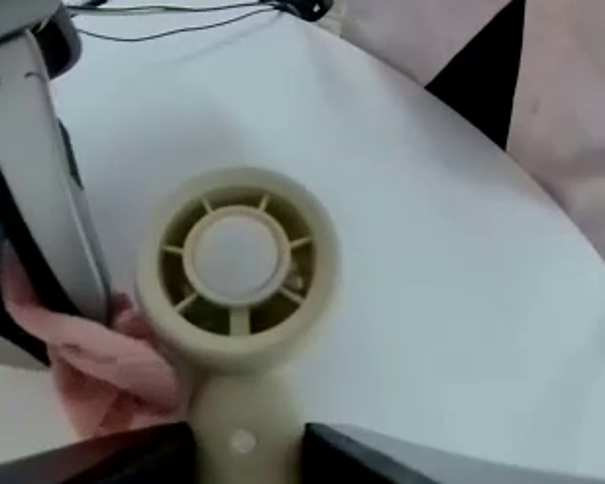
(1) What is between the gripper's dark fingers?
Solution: The handle of a cream handheld fan
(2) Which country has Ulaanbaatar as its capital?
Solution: Mongolia
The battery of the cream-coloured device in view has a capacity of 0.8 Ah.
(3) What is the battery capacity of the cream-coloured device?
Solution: Its battery capacity is 0.8 Ah.
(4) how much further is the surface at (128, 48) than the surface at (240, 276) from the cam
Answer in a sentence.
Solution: The additional distance from the camera to the surface at (128, 48), beyond the surface at (240, 276), is 13.9 centimeters.
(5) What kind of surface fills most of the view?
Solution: A smooth white tabletop
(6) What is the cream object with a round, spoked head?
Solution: It is a small handheld fan.
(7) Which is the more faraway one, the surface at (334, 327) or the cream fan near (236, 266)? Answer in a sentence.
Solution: Comparing how far the surface at (334, 327) and the cream fan near (236, 266) are from the camera, the farther is the surface at (334, 327).
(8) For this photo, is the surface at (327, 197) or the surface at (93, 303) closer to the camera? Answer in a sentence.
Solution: Of the surface at (327, 197) and the surface at (93, 303), nearest the camera position is the surface at (93, 303).
